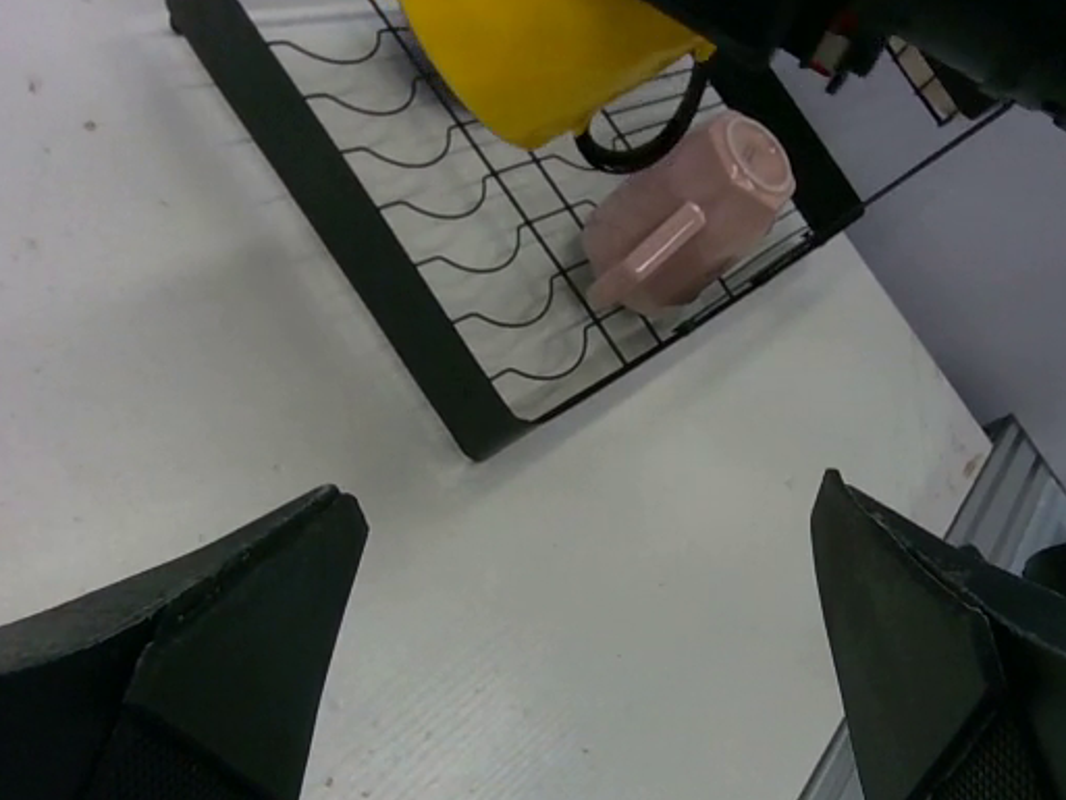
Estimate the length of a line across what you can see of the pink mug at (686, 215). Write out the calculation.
Real size ≈ 13.5 cm
Opposite edges: (590, 301), (774, 139)
Size in the image = √((774 − 590)² + (301 − 139)²) = 245 px
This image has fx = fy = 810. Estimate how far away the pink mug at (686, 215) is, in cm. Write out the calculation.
Distance = focal length × real size ÷ size in the image = 810 × 13.5 ÷ 245 = 44.6 cm
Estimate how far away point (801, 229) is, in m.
0.67
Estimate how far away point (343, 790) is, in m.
0.32
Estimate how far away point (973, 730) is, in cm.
8.7
